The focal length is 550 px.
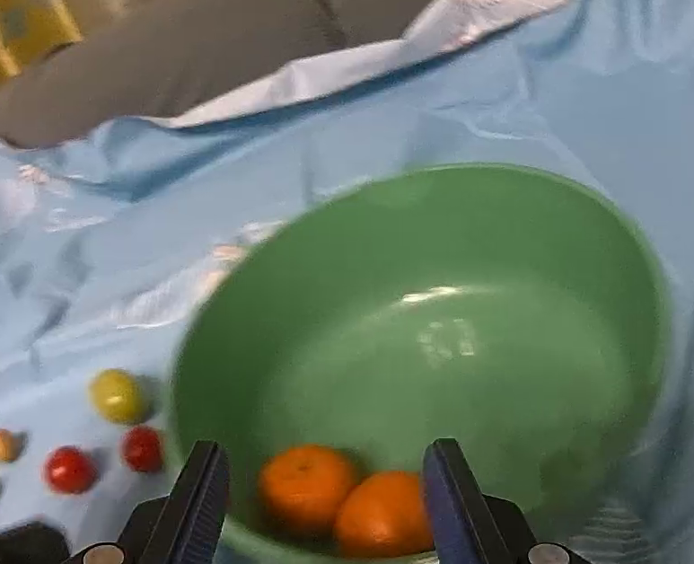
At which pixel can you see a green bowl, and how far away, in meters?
(628, 325), 0.209 meters

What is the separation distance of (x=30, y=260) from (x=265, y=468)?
503 mm

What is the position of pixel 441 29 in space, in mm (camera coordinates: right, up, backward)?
(100, 266, -534)

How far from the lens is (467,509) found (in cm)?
8.9

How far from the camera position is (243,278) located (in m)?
0.279

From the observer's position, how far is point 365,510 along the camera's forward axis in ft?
0.623

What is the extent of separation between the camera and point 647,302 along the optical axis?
7.15 inches

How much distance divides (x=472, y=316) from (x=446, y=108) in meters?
0.229

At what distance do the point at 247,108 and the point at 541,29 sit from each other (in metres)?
0.326

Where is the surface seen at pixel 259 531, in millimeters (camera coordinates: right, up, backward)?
(-35, -101, -207)

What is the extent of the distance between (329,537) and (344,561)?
72 millimetres

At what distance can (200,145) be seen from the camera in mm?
613

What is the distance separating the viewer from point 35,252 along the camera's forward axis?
0.598 meters

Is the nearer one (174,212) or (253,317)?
(253,317)

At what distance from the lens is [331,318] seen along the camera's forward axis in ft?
1.020

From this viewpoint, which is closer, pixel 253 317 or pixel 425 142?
pixel 253 317

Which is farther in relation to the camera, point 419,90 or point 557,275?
point 419,90

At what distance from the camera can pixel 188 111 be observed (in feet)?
1.984
